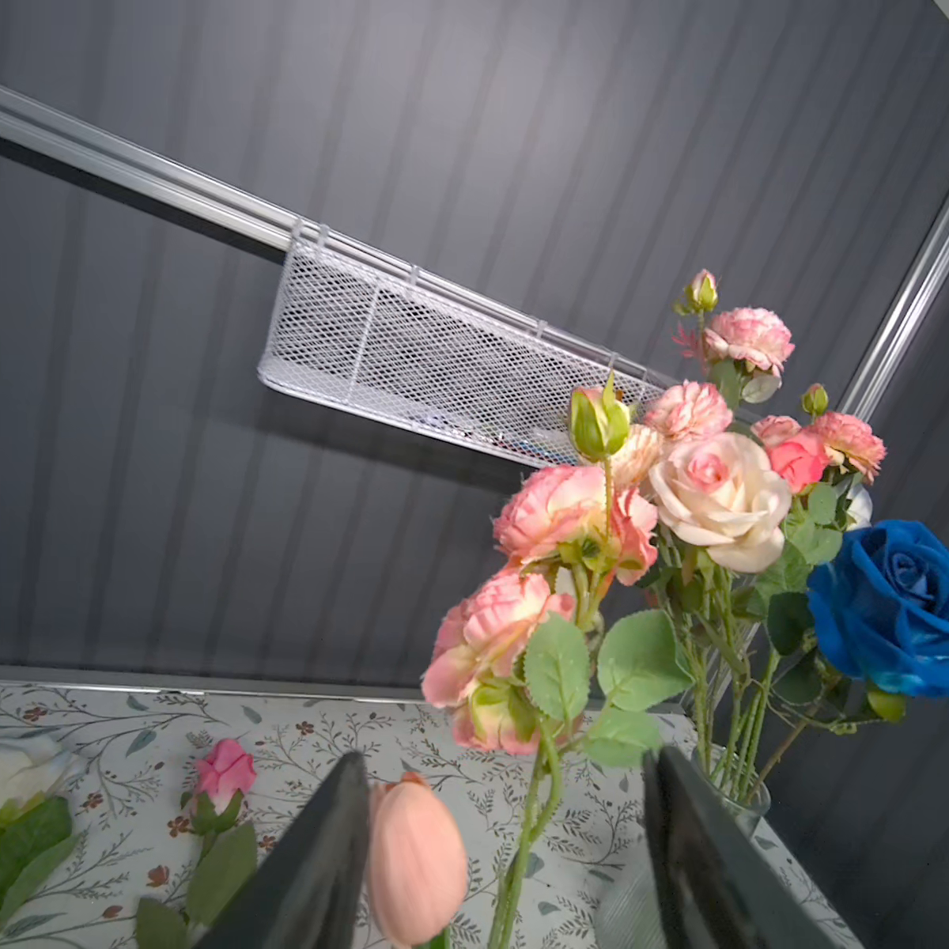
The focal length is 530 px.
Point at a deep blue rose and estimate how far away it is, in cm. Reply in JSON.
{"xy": [910, 618], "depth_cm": 20.6}
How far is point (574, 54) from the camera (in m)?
0.504
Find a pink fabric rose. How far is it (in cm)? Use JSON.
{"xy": [689, 413], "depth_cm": 42.4}
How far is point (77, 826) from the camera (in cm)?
42.2
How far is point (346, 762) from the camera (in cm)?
8.9
